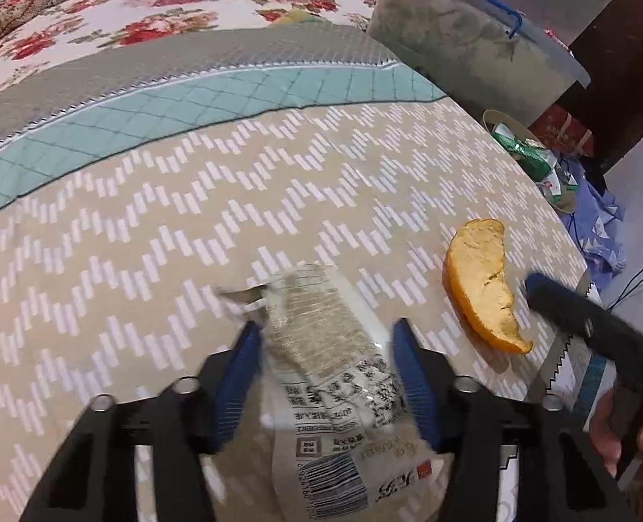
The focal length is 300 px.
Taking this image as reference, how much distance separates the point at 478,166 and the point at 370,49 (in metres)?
0.248

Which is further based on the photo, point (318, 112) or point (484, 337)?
point (318, 112)

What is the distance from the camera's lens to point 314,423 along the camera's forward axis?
11.4cm

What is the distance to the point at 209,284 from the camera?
136 millimetres

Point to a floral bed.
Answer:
(140,13)

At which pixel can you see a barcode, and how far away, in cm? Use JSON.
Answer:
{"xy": [336, 487], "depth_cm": 9.9}

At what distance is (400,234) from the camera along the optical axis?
187 millimetres

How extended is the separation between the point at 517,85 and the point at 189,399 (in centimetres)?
63.6

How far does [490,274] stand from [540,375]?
98 mm

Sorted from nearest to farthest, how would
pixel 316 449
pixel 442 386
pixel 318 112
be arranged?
1. pixel 442 386
2. pixel 316 449
3. pixel 318 112

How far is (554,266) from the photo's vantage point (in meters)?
0.237

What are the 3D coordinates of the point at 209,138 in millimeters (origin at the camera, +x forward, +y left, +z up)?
(183, 76, 83)

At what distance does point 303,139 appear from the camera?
0.674 ft

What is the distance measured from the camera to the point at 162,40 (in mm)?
257

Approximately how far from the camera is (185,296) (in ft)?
0.427

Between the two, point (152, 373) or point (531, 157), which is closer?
point (152, 373)

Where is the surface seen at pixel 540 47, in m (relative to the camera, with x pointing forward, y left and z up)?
(0.317, -0.376, 0.370)

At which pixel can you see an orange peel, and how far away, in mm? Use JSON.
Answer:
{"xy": [484, 289], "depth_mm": 158}

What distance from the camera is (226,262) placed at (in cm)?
14.4

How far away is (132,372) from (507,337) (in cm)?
19.0
